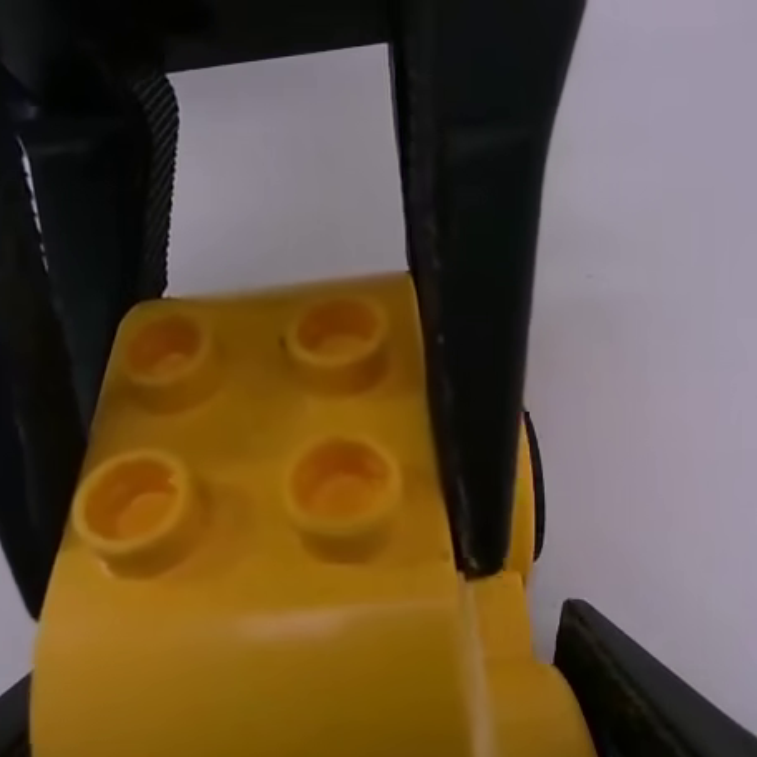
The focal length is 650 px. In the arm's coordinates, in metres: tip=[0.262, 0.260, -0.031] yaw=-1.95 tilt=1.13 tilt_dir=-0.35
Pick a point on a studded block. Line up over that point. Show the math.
Studded block: pixel (253, 432)
Going straight down, the gripper lands at: (350, 644)
Gap right in the image ≈ -0.007 m
Gap up in the image ≈ 0.005 m
Image right, in the arm's axes = (cos(yaw), sin(yaw)) = (cos(-1.95), sin(-1.95)) = (-0.370, -0.929)
Image up, in the arm's axes = (-sin(yaw), cos(yaw)) = (0.929, -0.370)
Move = gap right × image right + gap up × image up = -0.007 × (-0.370, -0.929) + 0.005 × (0.929, -0.370) = (0.007, 0.005) m
Target = tip + move = (0.262, 0.260) + (0.007, 0.005) = (0.269, 0.265) m
Distance to move = √(0.007² + 0.005²) = 0.009 m
Already lined up (within 0.02 m)? 0.009 < 0.02, so yes
